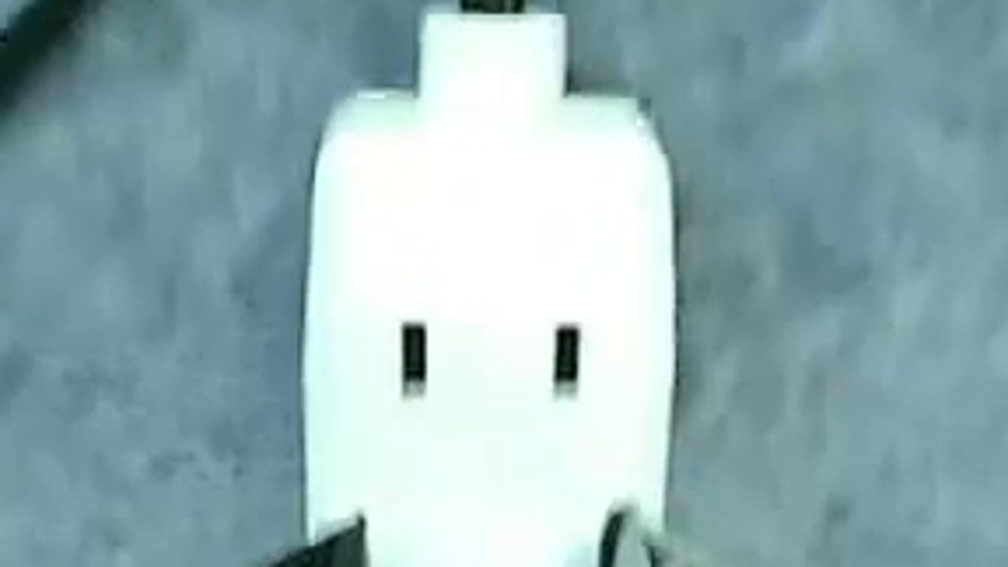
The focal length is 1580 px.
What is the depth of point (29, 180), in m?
0.133
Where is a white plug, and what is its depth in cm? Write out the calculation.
Location: (495, 271)
Edges: (306, 463), (666, 463)
Span in pixels = 666 - 306 = 360 px
Real span ≈ 3.0 cm
Distance from the camera = focal length × real span / span in pixels = 1580 × 3.0 / 360 = 13.2 cm
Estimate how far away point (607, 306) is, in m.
0.125
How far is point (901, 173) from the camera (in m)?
0.132
